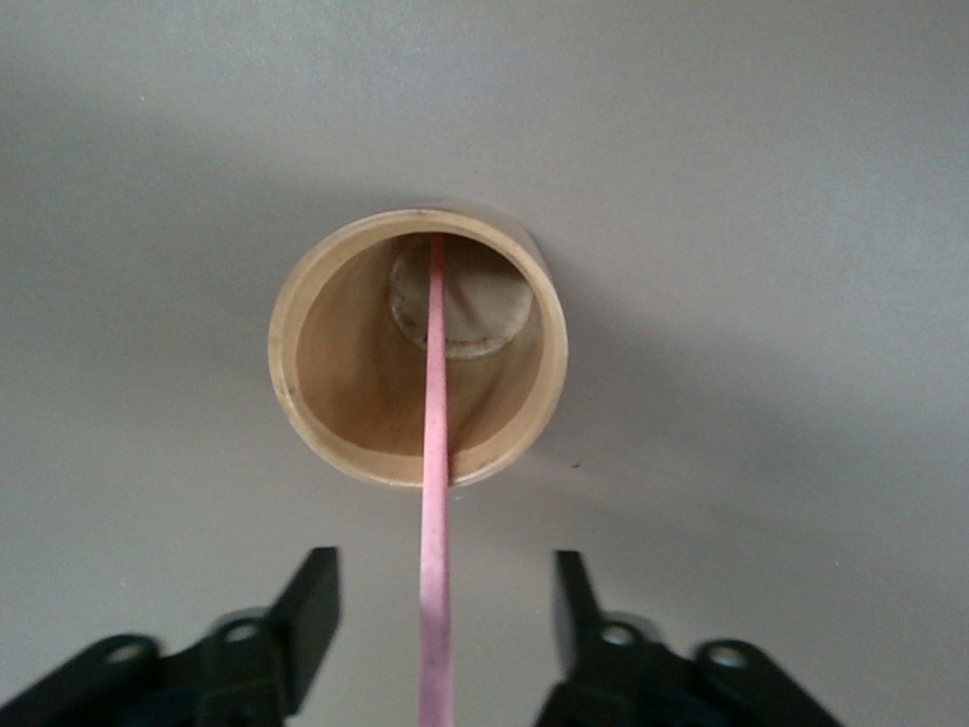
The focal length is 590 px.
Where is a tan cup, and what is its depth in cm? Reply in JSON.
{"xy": [348, 332], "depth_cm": 21.0}
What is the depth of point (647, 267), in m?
0.273
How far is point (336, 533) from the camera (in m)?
0.326
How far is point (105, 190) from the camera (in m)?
0.278
